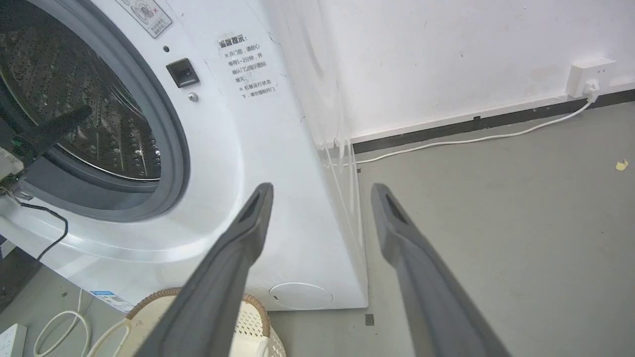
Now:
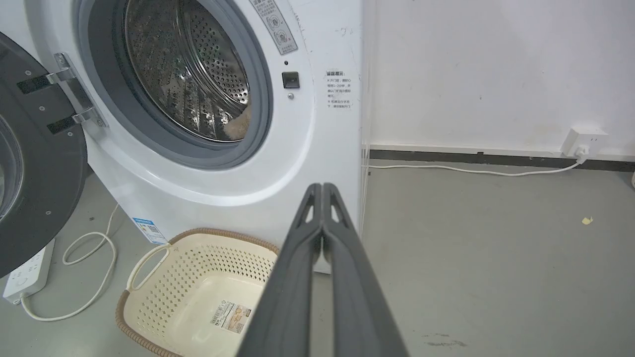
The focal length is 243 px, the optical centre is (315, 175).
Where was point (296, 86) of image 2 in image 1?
[194, 80]
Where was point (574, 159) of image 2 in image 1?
[584, 99]
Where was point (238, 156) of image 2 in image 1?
[167, 195]
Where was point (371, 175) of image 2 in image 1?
[361, 172]
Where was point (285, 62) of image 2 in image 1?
[165, 48]
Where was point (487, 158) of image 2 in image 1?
[486, 122]
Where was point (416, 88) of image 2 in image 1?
[385, 62]
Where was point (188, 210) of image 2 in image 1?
[141, 273]
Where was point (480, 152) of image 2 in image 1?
[477, 117]
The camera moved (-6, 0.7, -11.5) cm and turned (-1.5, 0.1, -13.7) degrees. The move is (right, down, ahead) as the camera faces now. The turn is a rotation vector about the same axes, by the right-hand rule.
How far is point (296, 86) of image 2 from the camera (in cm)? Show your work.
Same point in image 1: (194, 80)
Lens distortion: small
Corrected for the turn = (194, 80) rotated by (1.5, -0.1, 13.7) degrees = (219, 46)
Shift in x = 219 - 296 = -77 px
Pixels from centre = 219 - 315 = -96 px
Depth = (focal length * move right - pixels from centre * move ahead) / shift = (243 * (-6) - (-96) * (-11.5)) / (-77) = (-1458 - 1104) / (-77) = -2562 / (-77) = 33.3 cm
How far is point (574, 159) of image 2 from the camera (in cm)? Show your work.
Same point in image 1: (584, 99)
Lens distortion: too large to triangulate
Depth by eye: about 76.7 cm
